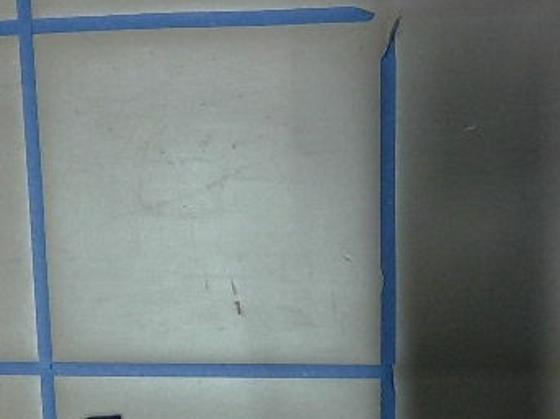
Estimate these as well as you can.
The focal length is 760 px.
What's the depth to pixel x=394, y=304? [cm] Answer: Depth: 50.7 cm.
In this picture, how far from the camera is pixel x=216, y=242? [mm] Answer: Roughly 513 mm from the viewpoint.
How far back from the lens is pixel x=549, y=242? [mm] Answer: About 490 mm from the camera.
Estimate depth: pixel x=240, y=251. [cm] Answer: Approximately 51.3 cm.
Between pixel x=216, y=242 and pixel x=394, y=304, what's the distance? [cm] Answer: About 12.7 cm.
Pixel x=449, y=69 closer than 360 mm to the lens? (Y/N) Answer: N.
